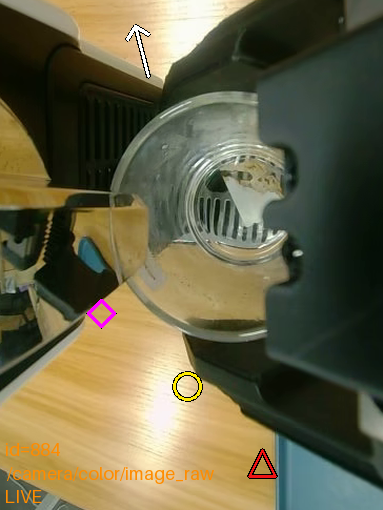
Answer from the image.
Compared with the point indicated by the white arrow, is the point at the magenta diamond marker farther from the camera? Yes
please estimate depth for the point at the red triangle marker 0.259 metres
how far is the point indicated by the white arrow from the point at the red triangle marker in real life 0.325 metres
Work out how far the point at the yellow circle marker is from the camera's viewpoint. 0.259 metres
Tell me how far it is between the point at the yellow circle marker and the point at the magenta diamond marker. 0.090 metres
